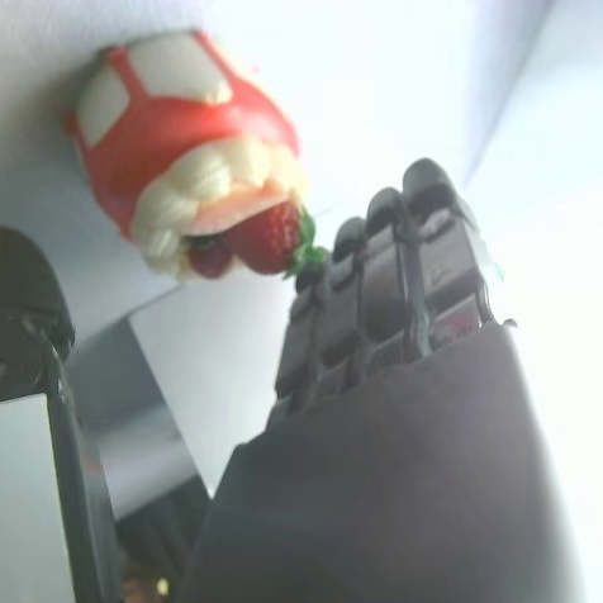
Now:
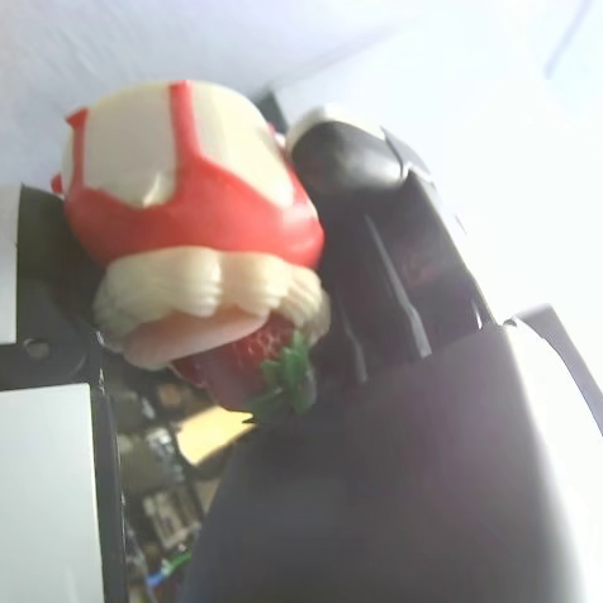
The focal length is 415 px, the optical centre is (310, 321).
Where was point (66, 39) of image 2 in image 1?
out of view
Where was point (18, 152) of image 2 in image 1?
out of view
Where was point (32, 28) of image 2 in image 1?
out of view
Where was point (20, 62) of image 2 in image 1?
out of view
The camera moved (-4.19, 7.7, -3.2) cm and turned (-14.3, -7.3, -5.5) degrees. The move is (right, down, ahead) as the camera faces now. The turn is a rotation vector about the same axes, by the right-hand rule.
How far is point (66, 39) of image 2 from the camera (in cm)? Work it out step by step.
Match in image 1: out of view, so can't triangulate
Estimated depth ≈ 17.7 cm
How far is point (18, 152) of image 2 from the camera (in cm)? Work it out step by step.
Match in image 1: out of view, so can't triangulate
Estimated depth ≈ 22.5 cm
